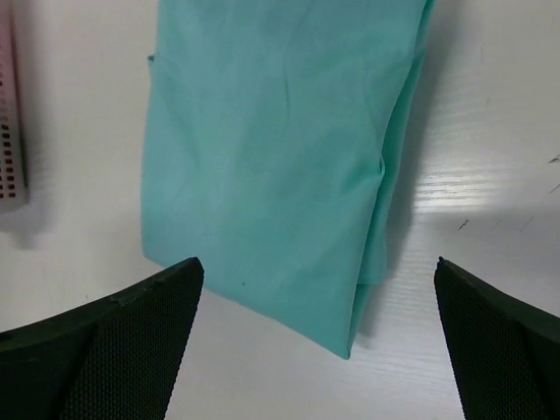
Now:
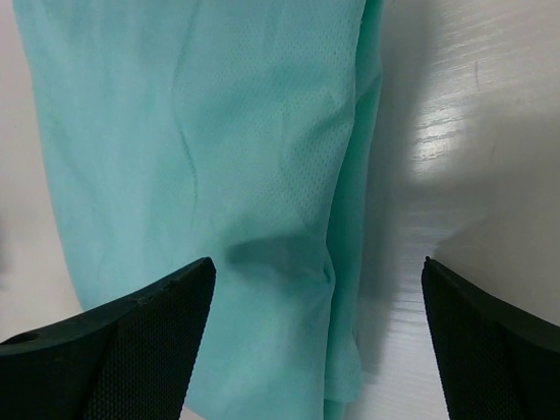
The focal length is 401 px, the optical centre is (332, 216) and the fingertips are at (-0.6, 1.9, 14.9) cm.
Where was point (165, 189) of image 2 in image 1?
[262, 119]
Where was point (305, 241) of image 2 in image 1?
[369, 145]
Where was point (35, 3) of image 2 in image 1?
out of view
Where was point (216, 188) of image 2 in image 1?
[306, 114]
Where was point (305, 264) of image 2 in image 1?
[367, 159]
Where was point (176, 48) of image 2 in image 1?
[294, 24]
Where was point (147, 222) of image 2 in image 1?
[239, 145]
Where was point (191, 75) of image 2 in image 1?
[303, 40]
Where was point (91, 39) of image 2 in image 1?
[222, 19]
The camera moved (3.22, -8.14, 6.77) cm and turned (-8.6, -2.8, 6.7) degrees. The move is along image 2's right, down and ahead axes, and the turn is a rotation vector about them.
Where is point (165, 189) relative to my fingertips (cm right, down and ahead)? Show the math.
In image 1: (262, 119)
Lens distortion: small
With the camera's turn undone = (262, 119) rotated by (8.6, 2.8, -6.7) degrees = (264, 62)
Parallax in y = 62 - 189 = -127 px
Pixels from centre = 62 - 216 = -154 px
Depth = (focal length × move down - pixels from centre × move ahead) / parallax = (401 × (-8.14) - (-154) × 6.77) / (-127) = (-3264.14 - (-1042.58)) / (-127) = -2221.56 / (-127) = 17.5 cm
Right of the camera = (x - centre x) × depth / focal length = (165 - 332) × 17.5 / 401 = -7.3 cm
Down from the camera = (y - centre y) × depth / focal length = (189 - 216) × 17.5 / 401 = -1.2 cm
Offset = (right, down, depth) - fingertips = (-7.3, -1.2, 17.5) - (-0.6, 1.9, 14.9) = (-6.7, -3.1, 2.6) cm
Between the fingers? no
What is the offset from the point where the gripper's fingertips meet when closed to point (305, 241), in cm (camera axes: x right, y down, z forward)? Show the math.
In image 1: (369, 145)
Lens distortion: small
With the camera's turn undone = (369, 145) rotated by (8.6, 2.8, -6.7) degrees = (378, 75)
Parallax in y = 75 - 241 = -166 px
Pixels from centre = 75 - 216 = -141 px
Depth = (focal length × move down - pixels from centre × move ahead) / parallax = (401 × (-8.14) - (-141) × 6.77) / (-166) = (-3264.14 - (-954.57)) / (-166) = -2309.57 / (-166) = 13.9 cm
Right of the camera = (x - centre x) × depth / focal length = (305 - 332) × 13.9 / 401 = -0.9 cm
Down from the camera = (y - centre y) × depth / focal length = (241 - 216) × 13.9 / 401 = 0.9 cm
Offset = (right, down, depth) - fingertips = (-0.9, 0.9, 13.9) - (-0.6, 1.9, 14.9) = (-0.3, -1.0, -1.0) cm
Between the fingers? maybe
